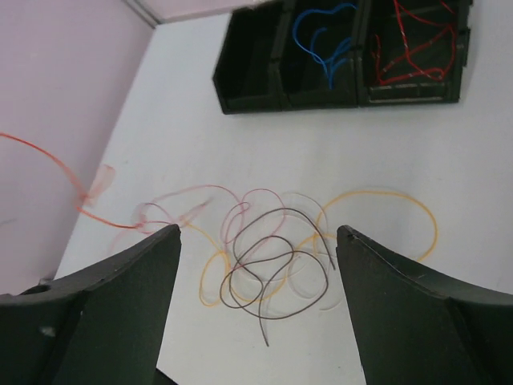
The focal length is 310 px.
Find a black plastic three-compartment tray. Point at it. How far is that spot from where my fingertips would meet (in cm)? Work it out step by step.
Where the fingertips would meet: pixel (257, 230), depth ≈ 14.9 cm
Black plastic three-compartment tray: pixel (262, 54), depth ≈ 59.0 cm
Ahead = object depth − fingertip depth = 59.0 − 14.9 = 44.1 cm
Right of the fingertips ≈ 0.6 cm
Down from the fingertips ≈ -28.2 cm
Total distance = √(ahead² + right² + down²) = √(44.1² + 0.6² + (-28.2)²) = 52.3 cm
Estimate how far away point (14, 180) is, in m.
0.671
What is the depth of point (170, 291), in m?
0.132
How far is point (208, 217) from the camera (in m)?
0.551
